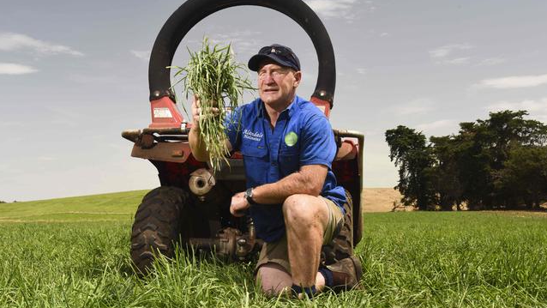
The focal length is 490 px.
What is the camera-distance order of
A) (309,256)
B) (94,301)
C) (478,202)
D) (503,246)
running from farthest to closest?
(478,202), (503,246), (309,256), (94,301)

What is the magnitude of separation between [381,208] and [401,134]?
12.8 m

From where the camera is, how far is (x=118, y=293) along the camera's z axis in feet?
9.65

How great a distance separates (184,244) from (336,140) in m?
1.61

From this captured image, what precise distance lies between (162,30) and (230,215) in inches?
76.2

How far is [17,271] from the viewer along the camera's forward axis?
12.1 feet

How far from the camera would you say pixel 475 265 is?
437cm

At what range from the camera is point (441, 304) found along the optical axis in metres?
3.25

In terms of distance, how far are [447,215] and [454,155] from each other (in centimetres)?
2894

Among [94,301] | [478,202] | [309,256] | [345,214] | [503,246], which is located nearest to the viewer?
[94,301]

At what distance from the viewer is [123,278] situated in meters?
3.82

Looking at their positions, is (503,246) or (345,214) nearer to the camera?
(345,214)

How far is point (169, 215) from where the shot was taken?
3913mm

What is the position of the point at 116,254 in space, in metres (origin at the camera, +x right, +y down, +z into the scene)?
(-1.67, 1.06, 5.22)

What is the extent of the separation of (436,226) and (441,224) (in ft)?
9.02

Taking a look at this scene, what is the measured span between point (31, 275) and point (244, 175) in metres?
1.86

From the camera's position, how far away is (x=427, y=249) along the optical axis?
5.83m

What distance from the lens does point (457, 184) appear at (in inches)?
2129

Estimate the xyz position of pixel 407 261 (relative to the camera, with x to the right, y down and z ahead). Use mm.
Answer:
(1298, 1037, 4752)

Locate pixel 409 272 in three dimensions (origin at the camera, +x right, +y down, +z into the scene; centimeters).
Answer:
(112, 97, 404)

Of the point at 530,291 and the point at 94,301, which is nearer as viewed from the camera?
the point at 94,301

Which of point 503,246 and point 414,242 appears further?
point 414,242

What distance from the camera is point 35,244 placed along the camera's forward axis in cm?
695
